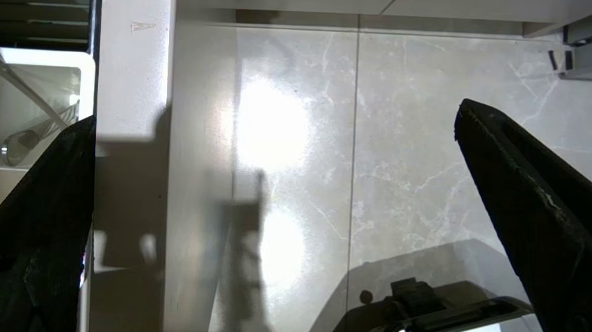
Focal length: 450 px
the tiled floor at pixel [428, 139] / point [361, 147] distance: 13.3 centimeters
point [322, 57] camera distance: 88.9 centimeters
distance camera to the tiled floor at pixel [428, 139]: 92.4 centimeters
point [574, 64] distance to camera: 91.5 centimeters
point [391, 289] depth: 91.9 centimeters
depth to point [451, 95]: 92.3 centimeters
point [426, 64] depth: 91.2 centimeters
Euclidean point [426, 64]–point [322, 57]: 20.3 centimeters
